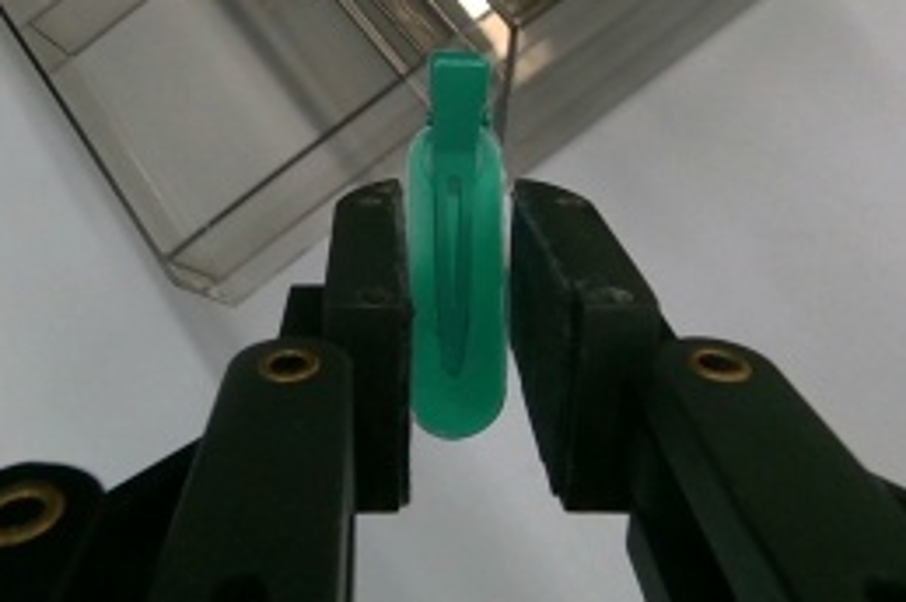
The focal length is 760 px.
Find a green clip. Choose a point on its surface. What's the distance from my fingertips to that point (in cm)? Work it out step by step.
Where the fingertips would meet: at (457, 250), depth: about 11.2 cm
Green clip: at (453, 194), depth: about 9.1 cm
Forward = object depth - fingertip depth = 9.1 - 11.2 = -2.1 cm
Right of the fingertips: about -0.2 cm
Down from the fingertips: about -0.8 cm
Straight-line distance = sqrt(forward^2 + right^2 + down^2) = sqrt((-2.1)^2 + (-0.2)^2 + (-0.8)^2) = 2.3 cm
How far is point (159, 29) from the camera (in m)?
0.269
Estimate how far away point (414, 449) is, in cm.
21.8
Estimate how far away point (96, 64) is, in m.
0.268
